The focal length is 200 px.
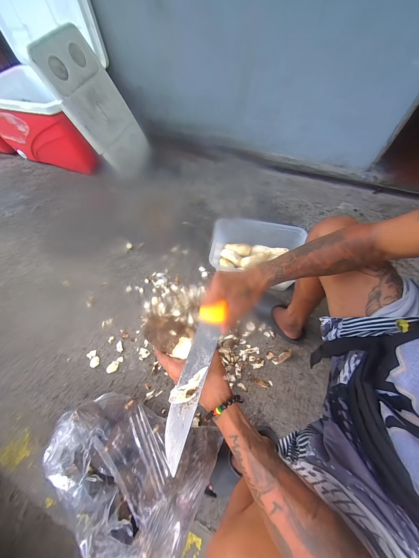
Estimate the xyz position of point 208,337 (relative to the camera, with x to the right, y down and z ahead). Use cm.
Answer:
(-0.1, 9.1, 31.8)

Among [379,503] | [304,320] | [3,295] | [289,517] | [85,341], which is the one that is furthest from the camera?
[3,295]

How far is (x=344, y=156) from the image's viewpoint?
1.11 meters

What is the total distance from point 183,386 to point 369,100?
115.1 centimetres

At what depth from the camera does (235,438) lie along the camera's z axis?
0.24 meters

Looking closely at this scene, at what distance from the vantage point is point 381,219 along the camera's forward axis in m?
1.00

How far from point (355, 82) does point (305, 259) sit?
746mm

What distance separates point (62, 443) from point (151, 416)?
0.21 meters

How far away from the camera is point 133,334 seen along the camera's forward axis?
0.80 metres

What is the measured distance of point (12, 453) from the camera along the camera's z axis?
61.9 cm

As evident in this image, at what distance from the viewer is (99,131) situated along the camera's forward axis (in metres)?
1.09

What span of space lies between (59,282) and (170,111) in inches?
48.58

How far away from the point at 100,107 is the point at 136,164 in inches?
11.87

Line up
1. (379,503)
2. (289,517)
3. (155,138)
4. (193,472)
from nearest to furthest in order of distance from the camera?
1. (289,517)
2. (379,503)
3. (193,472)
4. (155,138)

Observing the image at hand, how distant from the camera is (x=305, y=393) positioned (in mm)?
664

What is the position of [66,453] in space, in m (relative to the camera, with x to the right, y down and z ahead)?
(-0.339, 0.414, 0.482)

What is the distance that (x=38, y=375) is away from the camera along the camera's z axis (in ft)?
2.43

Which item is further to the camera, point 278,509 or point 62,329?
point 62,329

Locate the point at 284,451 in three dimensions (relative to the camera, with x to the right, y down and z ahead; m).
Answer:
(0.143, 0.327, 0.385)

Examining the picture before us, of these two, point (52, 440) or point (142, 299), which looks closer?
point (52, 440)

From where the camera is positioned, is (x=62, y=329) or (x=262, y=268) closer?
(x=262, y=268)

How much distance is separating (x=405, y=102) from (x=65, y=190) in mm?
1746

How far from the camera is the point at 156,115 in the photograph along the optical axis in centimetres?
137.3
